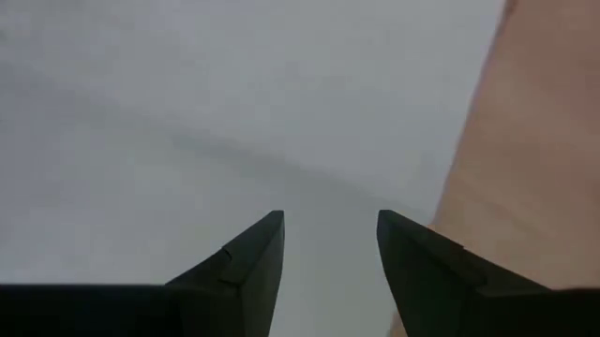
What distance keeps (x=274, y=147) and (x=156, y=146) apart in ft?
0.203

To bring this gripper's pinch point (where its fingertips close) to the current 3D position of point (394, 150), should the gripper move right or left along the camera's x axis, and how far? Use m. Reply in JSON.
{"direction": "right", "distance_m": 0.036}

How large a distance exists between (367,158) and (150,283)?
134 mm

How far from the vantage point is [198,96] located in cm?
15.7

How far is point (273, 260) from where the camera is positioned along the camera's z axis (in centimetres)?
8.2

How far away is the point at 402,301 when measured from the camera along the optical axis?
8.5 centimetres

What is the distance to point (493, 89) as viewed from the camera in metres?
0.147

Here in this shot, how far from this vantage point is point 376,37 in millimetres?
150

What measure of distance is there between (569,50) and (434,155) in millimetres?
80

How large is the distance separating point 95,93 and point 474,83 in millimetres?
194

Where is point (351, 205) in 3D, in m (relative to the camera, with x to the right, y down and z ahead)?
(0.025, 0.018, 0.155)

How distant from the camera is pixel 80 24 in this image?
0.157 metres

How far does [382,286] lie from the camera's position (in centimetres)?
15.5

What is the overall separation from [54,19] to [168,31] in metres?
0.061

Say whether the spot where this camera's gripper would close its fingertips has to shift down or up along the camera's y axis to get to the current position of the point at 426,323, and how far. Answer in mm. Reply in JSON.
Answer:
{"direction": "down", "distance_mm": 19}

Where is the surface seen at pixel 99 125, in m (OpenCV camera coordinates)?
(-0.107, -0.023, 0.159)

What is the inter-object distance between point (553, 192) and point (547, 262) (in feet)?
0.115

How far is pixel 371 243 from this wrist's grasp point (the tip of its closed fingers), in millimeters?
55

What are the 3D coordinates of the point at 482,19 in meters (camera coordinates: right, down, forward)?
(0.088, -0.073, 0.146)

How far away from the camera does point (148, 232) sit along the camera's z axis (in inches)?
6.33

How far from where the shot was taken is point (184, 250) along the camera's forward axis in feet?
0.530

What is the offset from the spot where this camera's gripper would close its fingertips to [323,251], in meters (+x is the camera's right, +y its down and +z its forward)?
(0.001, 0.024, 0.047)
